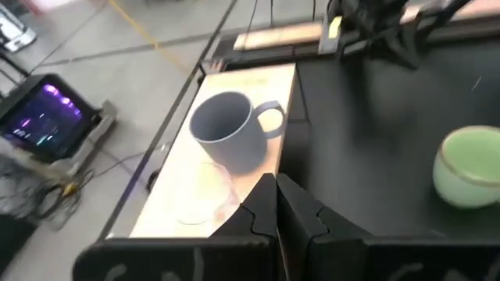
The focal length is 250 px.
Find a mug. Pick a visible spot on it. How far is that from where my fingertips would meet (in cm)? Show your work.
Where the fingertips would meet: at (275, 187), depth: about 11.0 cm
Mug: at (466, 176), depth: about 31.4 cm
Ahead = object depth - fingertip depth = 31.4 - 11.0 = 20.4 cm
Right of the fingertips: about 25.8 cm
Down from the fingertips: about 2.2 cm
Distance = sqrt(ahead^2 + right^2 + down^2) = sqrt(20.4^2 + 25.8^2 + 2.2^2) = 33.0 cm
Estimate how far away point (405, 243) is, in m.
0.04
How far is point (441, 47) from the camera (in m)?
0.58
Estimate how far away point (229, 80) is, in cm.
52.4
